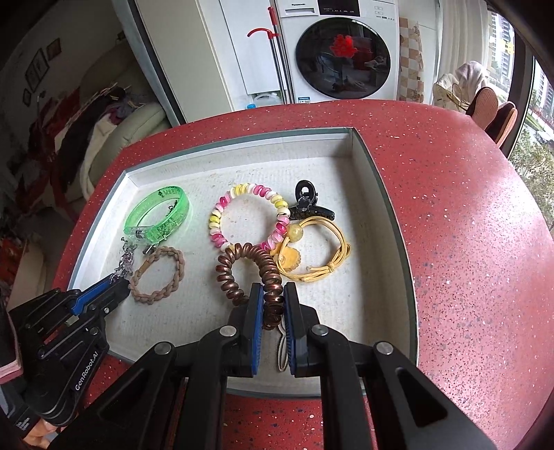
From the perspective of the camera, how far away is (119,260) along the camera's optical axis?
0.186 meters

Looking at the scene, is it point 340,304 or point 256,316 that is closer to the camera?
point 256,316

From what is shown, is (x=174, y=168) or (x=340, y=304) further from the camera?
(x=174, y=168)

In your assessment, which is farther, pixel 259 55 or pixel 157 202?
pixel 259 55

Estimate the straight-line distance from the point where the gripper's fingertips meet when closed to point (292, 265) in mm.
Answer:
25

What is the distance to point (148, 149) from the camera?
0.333 m

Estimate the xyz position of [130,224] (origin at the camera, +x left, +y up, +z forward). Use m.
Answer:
(0.145, 0.013, 0.186)

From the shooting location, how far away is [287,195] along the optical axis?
0.188 meters

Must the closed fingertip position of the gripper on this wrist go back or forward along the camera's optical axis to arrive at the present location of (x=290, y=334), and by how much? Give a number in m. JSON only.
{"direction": "back", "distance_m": 0.055}

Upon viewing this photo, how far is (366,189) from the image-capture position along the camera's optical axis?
16.1cm

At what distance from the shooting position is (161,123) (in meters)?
0.872

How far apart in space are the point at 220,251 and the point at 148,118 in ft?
3.144

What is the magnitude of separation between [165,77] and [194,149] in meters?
0.872

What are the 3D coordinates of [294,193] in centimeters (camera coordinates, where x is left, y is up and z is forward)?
(-2.1, 3.8, 18.7)

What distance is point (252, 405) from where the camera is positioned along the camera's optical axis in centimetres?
10.4

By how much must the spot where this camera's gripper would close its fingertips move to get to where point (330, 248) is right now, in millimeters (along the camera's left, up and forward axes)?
(-42, 28, 23)

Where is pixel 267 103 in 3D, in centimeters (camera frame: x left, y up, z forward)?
(1.9, 74.4, 103.0)

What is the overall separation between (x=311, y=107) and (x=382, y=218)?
0.810 ft

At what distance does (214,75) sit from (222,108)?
17.4 centimetres

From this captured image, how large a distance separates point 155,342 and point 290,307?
4.73 inches

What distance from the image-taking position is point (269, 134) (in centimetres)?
19.4

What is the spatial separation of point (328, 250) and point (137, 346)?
174mm

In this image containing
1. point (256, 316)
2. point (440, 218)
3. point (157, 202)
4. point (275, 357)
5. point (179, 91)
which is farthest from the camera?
point (179, 91)

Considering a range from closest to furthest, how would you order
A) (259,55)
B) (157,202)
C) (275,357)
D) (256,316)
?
(256,316)
(275,357)
(157,202)
(259,55)

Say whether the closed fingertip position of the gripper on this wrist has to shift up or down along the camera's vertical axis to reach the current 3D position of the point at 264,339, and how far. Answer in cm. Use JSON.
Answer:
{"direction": "down", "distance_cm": 3.0}

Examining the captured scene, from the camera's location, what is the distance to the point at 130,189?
242 mm

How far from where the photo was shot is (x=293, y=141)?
19.6 centimetres
